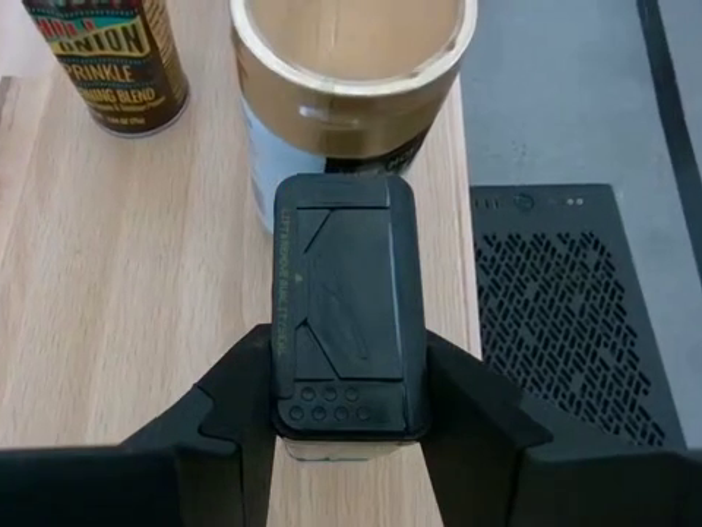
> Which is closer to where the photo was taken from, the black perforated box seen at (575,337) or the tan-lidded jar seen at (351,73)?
the tan-lidded jar
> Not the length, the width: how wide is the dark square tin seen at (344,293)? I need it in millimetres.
30 mm
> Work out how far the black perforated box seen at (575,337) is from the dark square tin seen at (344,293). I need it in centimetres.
53.4 cm
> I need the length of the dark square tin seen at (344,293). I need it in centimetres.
5.5 cm
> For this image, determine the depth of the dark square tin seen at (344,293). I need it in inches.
3.7 in
